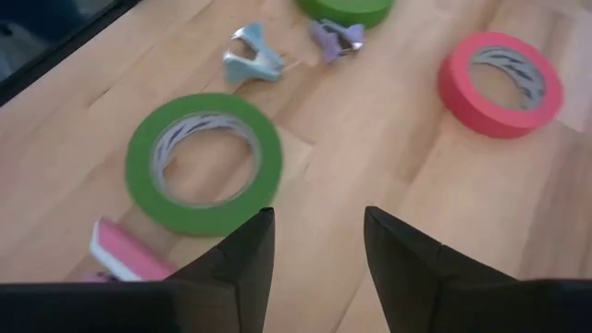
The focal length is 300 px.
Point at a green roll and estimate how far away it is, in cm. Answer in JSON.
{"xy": [202, 111], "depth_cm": 24.9}
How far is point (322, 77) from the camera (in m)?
0.306
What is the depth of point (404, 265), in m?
0.076
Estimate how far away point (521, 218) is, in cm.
27.2
